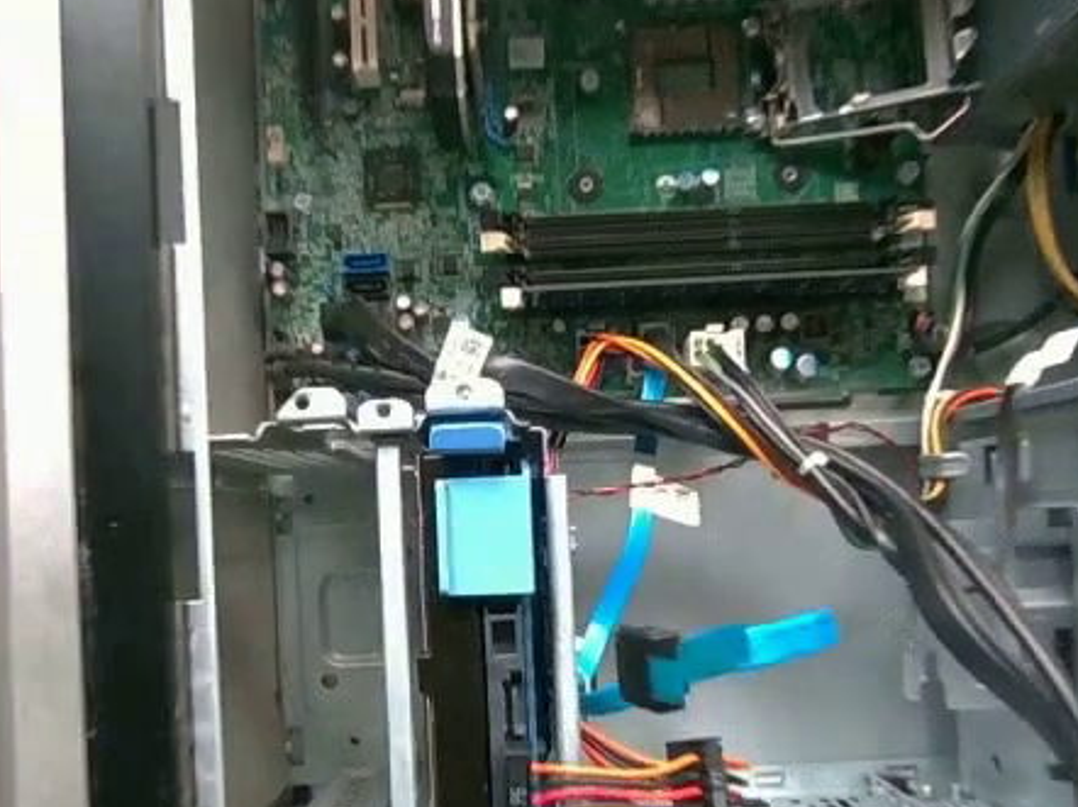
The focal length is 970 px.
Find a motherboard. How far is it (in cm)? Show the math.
Position in the image: (554, 123)
Edges: (262, 152), (925, 152)
Apparent span = 925 - 262 = 663 px
True span ≈ 24.3 cm
Distance = focal length * true span / apparent span = 970 * 24.3 / 663 = 35.6 cm
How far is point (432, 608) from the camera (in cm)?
21.9
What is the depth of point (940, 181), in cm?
36.3
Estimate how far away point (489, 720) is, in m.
0.219
